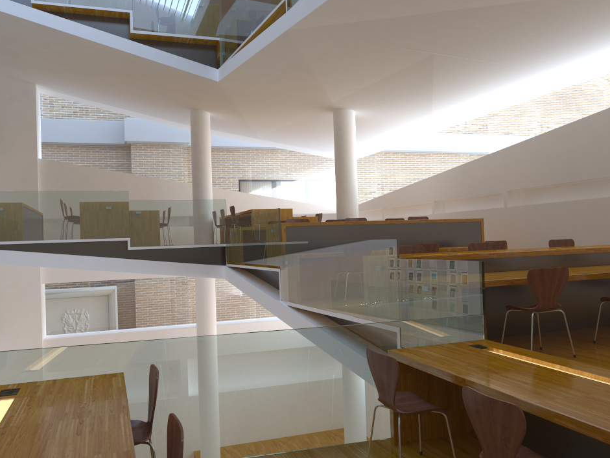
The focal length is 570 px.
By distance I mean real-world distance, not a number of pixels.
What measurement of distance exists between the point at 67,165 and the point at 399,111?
7.70m

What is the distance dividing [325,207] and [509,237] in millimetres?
6741

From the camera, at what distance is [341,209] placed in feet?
36.2

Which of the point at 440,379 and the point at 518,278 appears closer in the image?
the point at 440,379

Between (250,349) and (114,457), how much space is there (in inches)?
63.1

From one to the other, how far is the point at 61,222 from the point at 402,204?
691 cm

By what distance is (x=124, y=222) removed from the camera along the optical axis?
9.42m

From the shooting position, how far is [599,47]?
717 centimetres

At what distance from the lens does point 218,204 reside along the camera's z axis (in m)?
9.93

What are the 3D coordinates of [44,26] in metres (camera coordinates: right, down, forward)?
(-4.13, -3.21, 9.17)

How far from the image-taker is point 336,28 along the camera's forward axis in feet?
22.7

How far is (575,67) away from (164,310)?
10.4 metres

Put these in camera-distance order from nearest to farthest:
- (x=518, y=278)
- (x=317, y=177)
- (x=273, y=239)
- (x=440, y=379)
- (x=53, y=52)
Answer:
(x=440, y=379)
(x=518, y=278)
(x=273, y=239)
(x=53, y=52)
(x=317, y=177)

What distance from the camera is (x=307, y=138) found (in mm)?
14085

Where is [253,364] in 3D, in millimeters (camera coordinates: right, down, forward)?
(-319, 845, 3581)

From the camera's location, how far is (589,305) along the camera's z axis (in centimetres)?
563

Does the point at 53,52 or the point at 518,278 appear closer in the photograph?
the point at 518,278

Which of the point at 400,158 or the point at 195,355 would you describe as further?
the point at 400,158

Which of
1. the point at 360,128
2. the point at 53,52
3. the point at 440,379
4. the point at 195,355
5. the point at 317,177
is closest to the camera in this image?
the point at 195,355

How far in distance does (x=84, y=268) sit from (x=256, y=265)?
280 centimetres

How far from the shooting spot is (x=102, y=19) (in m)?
9.67

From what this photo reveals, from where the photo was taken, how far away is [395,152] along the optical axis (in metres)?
13.1

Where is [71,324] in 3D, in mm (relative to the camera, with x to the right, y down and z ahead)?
(-5438, 2228, 13469)
